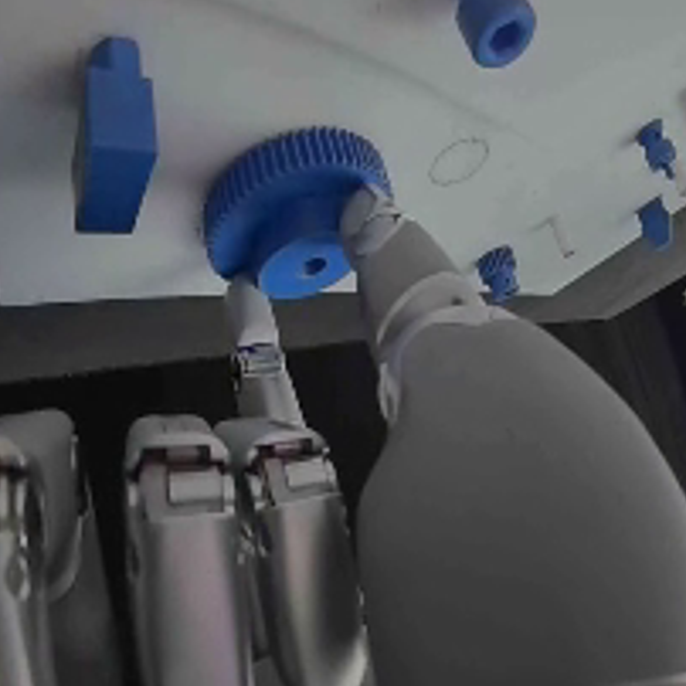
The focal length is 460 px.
The block seen at column 113, row 127 lies at roughly 0.07 meters from the camera.
From where the picture was taken, pixel column 283, row 147 is about 0.12 meters away.
In the real scene, pixel column 22, row 266 and pixel column 140, row 113 are separated by 0.08 meters, point to point.
In this image, the depth of pixel column 22, row 266 is roughly 0.12 meters.
